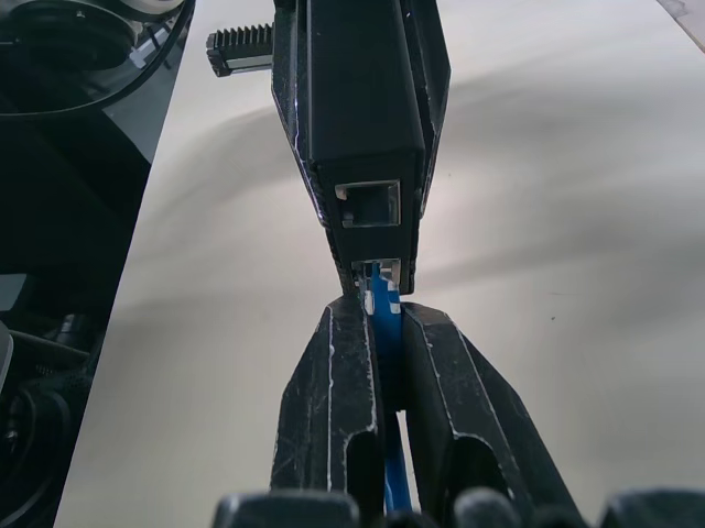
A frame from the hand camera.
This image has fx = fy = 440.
[request] Range to the spot at pixel (134,261)? Roughly is fine.
[reply] 11 inches
[request] Camera-to-spot at pixel (329,336) range? Roughly is fine.
[reply] 3 inches
[request] How far away does the spot at pixel (411,319) sit from the point where this was shot? Roughly is fine.
[reply] 3 inches
[request] Determine whether the spot at pixel (232,266) or the spot at pixel (398,356) is closer to the camera.
[reply] The spot at pixel (398,356)
[request] The spot at pixel (61,62) or the spot at pixel (314,404): which one is farther away from the camera?
[reply] The spot at pixel (61,62)
[request] Calculate the distance from the spot at pixel (61,62) to the spot at pixel (329,336). Roughly is fine.
[reply] 10 inches
[request] dist the spot at pixel (398,356) to the spot at pixel (232,266)? Roughly is fine.
[reply] 8 inches
[request] Please determine how far apart the spot at pixel (411,319) and the spot at pixel (314,404) are. Roughly is fine.
[reply] 1 inch
